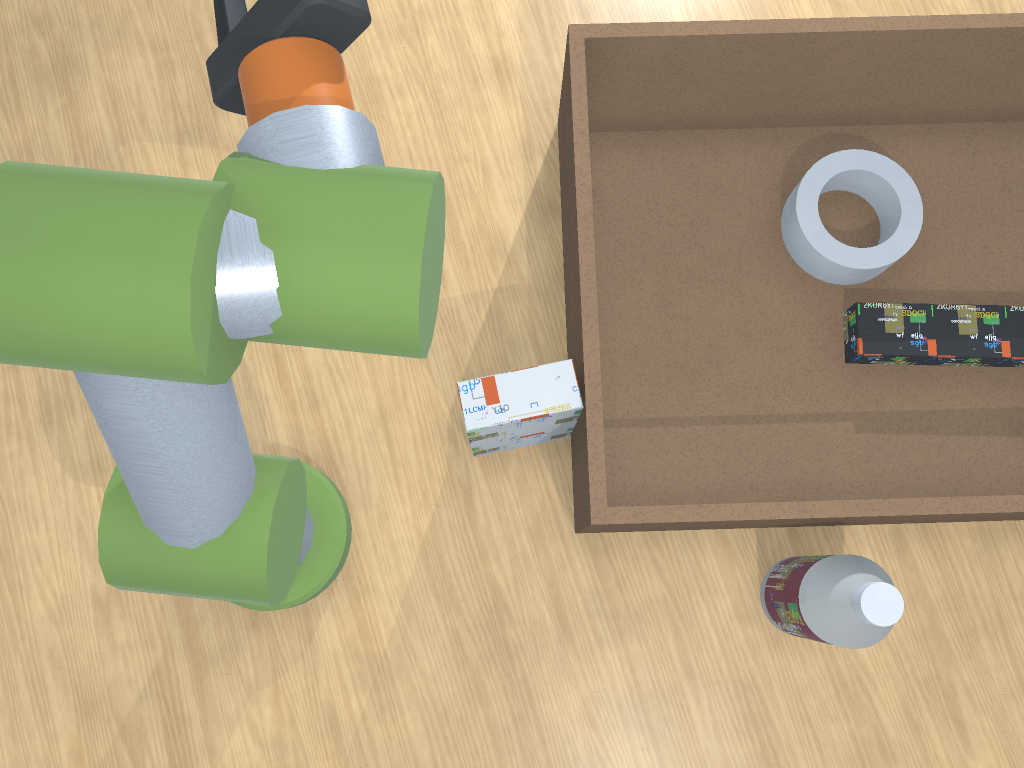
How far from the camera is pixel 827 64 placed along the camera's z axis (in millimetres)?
801

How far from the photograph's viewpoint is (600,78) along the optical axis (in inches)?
32.00

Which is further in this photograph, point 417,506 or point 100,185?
point 417,506

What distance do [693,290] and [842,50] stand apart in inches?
9.47

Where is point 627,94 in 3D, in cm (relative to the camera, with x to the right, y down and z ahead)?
(10.4, -26.2, 84.2)

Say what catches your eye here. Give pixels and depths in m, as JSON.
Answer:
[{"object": "box", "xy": [520, 407], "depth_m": 0.696}, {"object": "bottle", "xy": [831, 599], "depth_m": 0.681}]

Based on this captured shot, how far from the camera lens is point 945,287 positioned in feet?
2.900

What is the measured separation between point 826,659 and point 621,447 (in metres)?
0.257

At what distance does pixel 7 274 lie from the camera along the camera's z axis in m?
0.420

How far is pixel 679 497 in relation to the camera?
0.844m

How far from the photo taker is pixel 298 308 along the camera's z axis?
1.538ft

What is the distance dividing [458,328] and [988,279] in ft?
1.659

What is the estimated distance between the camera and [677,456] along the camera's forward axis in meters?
0.852

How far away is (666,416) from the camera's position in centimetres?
85.9

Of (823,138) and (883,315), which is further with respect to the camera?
(823,138)

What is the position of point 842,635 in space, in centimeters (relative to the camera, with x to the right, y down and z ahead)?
(24.3, 18.5, 68.5)

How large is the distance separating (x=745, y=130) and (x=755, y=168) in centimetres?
4.1

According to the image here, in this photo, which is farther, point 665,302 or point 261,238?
point 665,302
